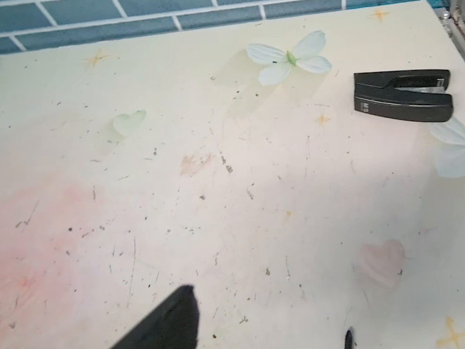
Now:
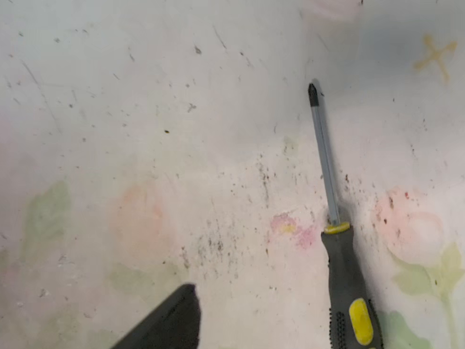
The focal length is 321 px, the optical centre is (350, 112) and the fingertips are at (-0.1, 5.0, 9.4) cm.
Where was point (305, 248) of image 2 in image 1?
out of view
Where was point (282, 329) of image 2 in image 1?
out of view
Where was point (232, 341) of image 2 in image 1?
out of view
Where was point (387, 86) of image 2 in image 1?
out of view
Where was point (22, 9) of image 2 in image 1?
[157, 201]
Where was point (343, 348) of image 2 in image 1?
out of view
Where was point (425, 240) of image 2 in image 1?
out of view
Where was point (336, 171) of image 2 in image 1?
out of view
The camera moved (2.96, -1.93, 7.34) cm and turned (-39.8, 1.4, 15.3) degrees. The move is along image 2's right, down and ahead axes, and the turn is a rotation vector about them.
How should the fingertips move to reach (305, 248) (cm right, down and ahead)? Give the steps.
Match in image 1: out of view, so can't triangulate
Depth ≈ 18.2 cm
Right of the camera ≈ -2.6 cm
Down from the camera ≈ 7.2 cm
Offset = (right, down, depth) - fingertips = (-2.6, 7.2, 18.2) - (-0.1, 5.0, 9.4) = (-2.5, 2.2, 8.8) cm
Between the fingers? no
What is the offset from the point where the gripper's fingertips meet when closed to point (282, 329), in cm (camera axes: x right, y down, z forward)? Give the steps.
Match in image 1: out of view, so can't triangulate
Depth ≈ 18.2 cm
Right of the camera ≈ -3.9 cm
Down from the camera ≈ 11.5 cm
Offset = (right, down, depth) - fingertips = (-3.9, 11.5, 18.2) - (-0.1, 5.0, 9.4) = (-3.8, 6.5, 8.8) cm
Between the fingers? no
